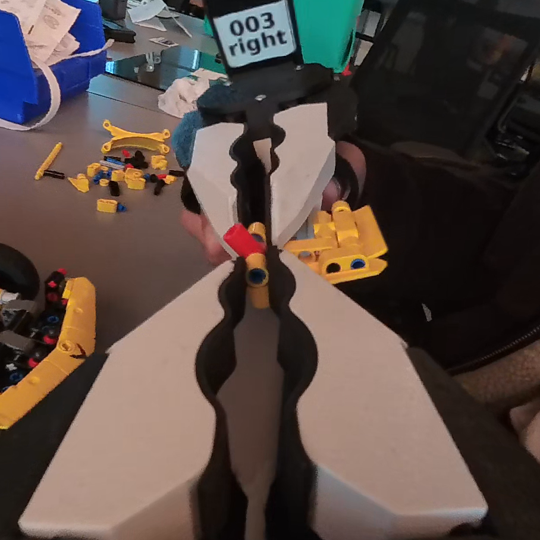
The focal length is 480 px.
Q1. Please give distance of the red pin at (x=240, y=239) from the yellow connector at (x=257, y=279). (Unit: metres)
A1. approx. 0.014 metres

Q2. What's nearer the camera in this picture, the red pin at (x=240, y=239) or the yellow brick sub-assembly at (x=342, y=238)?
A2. the red pin

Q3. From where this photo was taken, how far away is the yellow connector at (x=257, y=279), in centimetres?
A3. approx. 14.0 centimetres

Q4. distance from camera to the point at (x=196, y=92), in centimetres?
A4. approx. 69.5 centimetres

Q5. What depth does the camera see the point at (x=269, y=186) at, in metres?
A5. approx. 0.179 metres

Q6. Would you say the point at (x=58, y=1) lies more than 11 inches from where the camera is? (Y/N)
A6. Y

